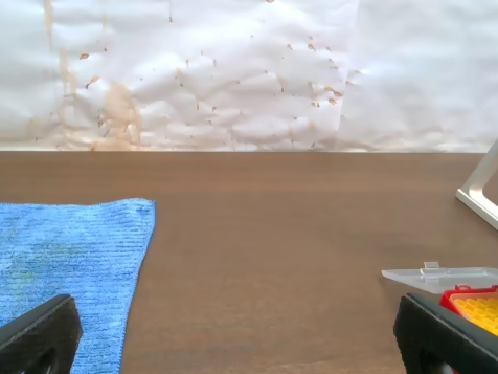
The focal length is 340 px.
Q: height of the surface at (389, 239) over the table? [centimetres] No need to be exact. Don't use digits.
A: Zero centimetres
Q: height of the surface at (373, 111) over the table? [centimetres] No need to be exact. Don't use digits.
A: Eight centimetres
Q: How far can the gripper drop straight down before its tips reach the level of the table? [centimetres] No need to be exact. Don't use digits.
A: Seventeen centimetres
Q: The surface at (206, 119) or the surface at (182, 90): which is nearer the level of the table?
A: The surface at (206, 119)
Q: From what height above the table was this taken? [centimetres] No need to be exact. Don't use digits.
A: Twenty-five centimetres
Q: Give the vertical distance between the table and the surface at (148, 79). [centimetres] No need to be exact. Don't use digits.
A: Twelve centimetres
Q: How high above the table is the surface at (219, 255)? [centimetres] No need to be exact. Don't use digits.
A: Zero centimetres
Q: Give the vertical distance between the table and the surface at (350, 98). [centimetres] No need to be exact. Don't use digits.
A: Ten centimetres
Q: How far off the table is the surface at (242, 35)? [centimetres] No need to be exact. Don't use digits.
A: Twenty centimetres
